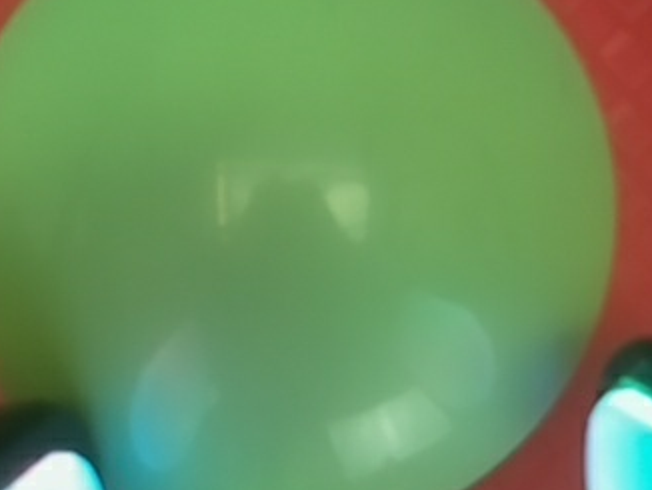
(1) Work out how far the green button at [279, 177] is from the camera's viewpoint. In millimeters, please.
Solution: 66 mm
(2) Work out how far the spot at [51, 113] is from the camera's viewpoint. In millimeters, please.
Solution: 66 mm
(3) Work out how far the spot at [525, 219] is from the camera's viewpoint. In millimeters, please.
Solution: 67 mm
